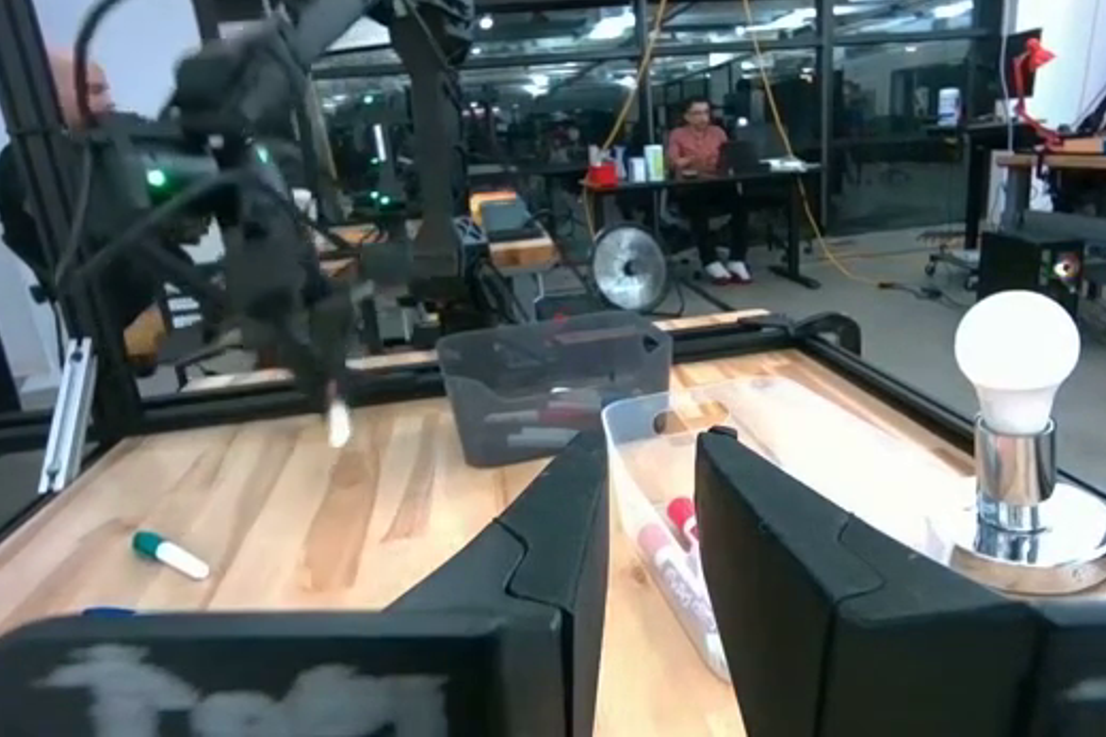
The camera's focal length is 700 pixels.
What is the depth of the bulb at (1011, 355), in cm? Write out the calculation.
Actual size ~ 7.1 cm
Edges: (982, 416), (1040, 295)
Apparent size = sqrt((1040 - 982)**2 + (416 - 295)**2) = 134 px
Depth = focal length * actual size / apparent size = 700 * 7.1 / 134 = 37.1 cm
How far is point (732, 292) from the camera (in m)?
3.991
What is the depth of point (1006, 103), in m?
3.481
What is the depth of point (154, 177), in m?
0.423
